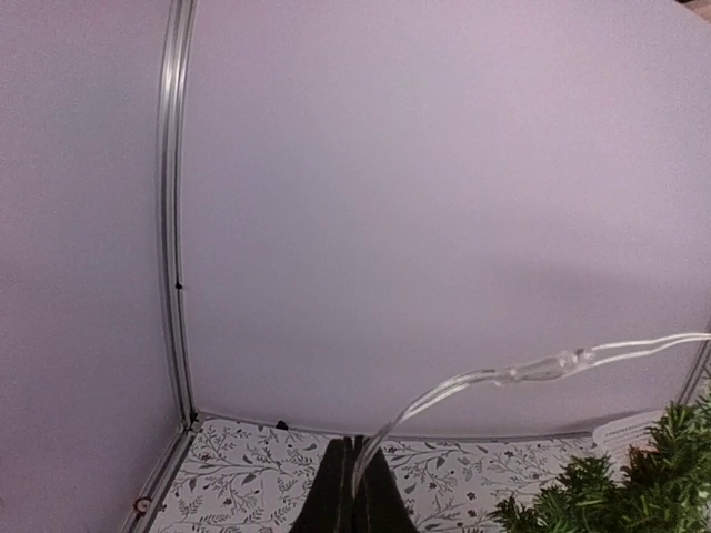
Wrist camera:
How far does the camera sit from the spot at (540, 202)?
(A) 34 centimetres (B) 56 centimetres
(B) 56 centimetres
Distance between the spot at (349, 400) and the spot at (254, 340) please
(A) 14 centimetres (B) 21 centimetres
(B) 21 centimetres
How far apart are the spot at (603, 290) and the spot at (518, 318) in real space, point to point?
(A) 19 centimetres (B) 33 centimetres
(A) 19 centimetres
Tell me how far into the scene the spot at (349, 400) sits, measured from the camera.
(A) 68 centimetres (B) 36 centimetres
(A) 68 centimetres
How much distance separates the camera from the spot at (518, 318)?
(A) 252 centimetres (B) 158 centimetres (C) 62 centimetres (D) 99 centimetres
(C) 62 centimetres
